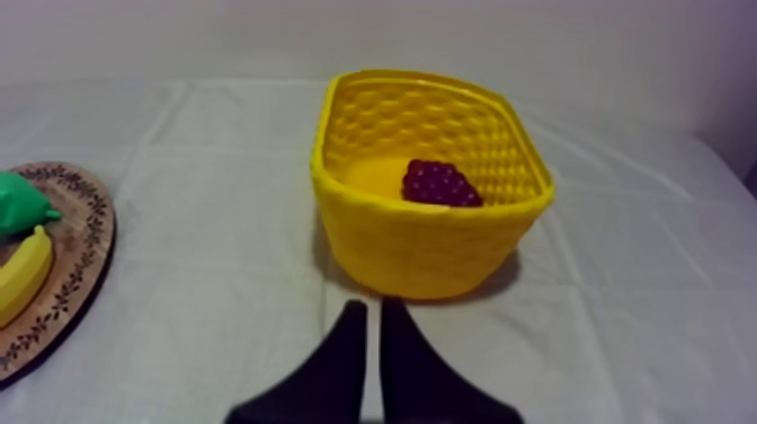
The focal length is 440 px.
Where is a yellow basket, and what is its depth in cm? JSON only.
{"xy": [428, 243], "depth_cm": 28.2}
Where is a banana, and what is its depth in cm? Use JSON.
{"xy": [24, 276], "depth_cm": 26.7}
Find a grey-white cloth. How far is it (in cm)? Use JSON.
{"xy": [631, 328], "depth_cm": 34.2}
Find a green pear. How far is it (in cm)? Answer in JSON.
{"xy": [21, 201], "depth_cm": 31.0}
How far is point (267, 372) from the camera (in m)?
0.28
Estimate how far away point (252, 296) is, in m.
0.33
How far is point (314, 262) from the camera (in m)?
0.36
